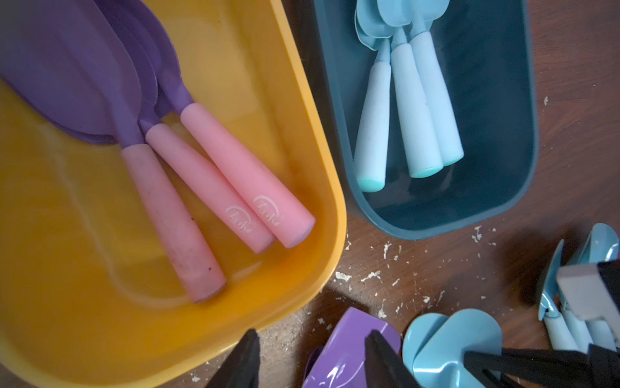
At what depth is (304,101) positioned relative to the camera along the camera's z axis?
11.7 cm

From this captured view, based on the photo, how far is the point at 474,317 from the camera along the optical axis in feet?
0.69

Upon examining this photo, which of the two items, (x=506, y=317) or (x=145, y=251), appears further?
(x=506, y=317)

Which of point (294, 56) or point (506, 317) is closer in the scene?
point (294, 56)

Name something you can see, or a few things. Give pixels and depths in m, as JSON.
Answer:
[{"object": "loose purple blade", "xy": [349, 350], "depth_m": 0.185}, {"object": "yellow storage box", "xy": [322, 160], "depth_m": 0.123}]

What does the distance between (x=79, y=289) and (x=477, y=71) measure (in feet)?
1.12

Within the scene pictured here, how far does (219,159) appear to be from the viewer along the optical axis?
0.14 m

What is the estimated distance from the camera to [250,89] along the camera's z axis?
0.17m

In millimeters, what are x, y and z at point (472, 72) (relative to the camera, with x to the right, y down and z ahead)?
(154, -115, 204)

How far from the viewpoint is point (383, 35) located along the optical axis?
19.0 centimetres

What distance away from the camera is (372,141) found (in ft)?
0.59

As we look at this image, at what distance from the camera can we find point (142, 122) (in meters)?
0.14

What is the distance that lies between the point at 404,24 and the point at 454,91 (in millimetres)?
84

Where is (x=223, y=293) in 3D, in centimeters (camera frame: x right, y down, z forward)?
(-6.2, 6.1, 15.7)

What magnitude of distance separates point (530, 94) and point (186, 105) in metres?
0.26

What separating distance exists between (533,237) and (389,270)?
8.15 inches

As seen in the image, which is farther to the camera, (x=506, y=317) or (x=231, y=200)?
(x=506, y=317)

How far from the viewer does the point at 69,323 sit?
0.11 m
